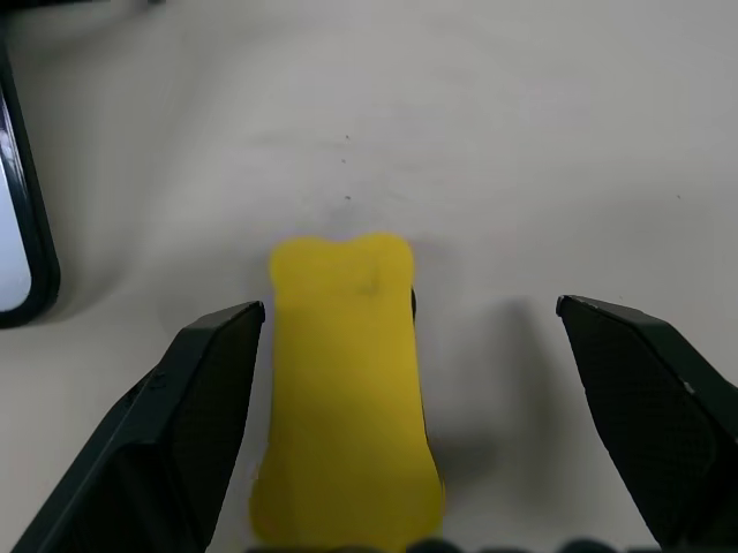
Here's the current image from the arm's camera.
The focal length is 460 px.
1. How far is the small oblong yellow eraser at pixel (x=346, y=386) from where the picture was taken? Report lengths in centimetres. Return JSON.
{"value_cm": 9.5}
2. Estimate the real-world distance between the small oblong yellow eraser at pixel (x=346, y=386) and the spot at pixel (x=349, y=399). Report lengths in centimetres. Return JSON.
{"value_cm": 0.3}
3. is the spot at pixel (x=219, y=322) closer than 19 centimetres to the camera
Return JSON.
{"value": true}
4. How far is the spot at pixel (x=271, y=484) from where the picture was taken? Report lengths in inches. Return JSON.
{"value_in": 3.4}
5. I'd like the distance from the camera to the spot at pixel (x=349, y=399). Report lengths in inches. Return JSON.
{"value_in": 3.7}
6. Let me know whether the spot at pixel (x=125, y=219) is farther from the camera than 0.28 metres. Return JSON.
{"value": false}
